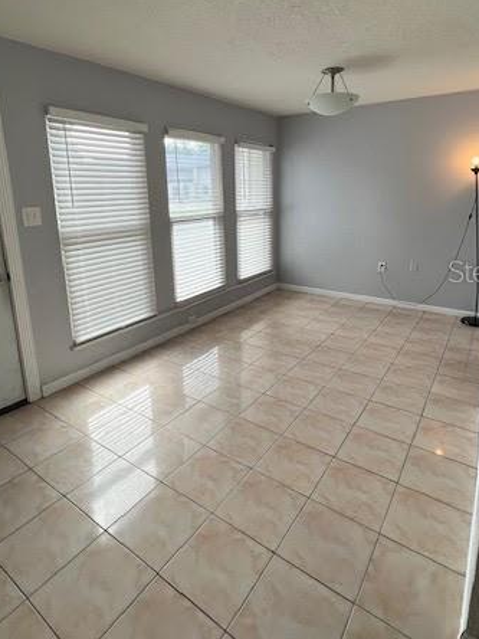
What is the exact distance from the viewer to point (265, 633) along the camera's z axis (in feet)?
4.70

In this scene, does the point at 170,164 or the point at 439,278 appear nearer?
the point at 170,164

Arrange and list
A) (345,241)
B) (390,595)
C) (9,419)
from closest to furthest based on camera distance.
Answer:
1. (390,595)
2. (9,419)
3. (345,241)

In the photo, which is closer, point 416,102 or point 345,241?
point 416,102

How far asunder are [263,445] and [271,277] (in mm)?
3330

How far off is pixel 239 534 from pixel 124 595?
492mm

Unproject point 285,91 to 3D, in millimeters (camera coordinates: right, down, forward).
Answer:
(450, -2253, 3392)

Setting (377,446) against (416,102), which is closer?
(377,446)

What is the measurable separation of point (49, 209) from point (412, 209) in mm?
3725

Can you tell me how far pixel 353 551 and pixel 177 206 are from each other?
2.97 metres

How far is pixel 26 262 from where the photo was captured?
8.27ft

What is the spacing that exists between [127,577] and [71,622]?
216 mm

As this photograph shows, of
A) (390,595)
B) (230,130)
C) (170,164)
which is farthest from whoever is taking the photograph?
(230,130)

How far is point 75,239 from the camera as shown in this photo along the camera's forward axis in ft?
9.06

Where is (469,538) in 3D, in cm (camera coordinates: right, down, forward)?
(97, 90, 173)

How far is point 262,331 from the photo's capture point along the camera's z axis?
3.98 m

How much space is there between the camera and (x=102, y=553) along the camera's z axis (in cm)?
171

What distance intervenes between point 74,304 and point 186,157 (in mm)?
1768

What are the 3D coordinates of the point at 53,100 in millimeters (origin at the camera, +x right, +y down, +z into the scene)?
(-1287, -1531, 2398)

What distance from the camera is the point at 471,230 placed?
3.92m

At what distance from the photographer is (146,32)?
203 centimetres

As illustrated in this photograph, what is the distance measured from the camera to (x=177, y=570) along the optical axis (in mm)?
1636

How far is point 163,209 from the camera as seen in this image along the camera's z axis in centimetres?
337
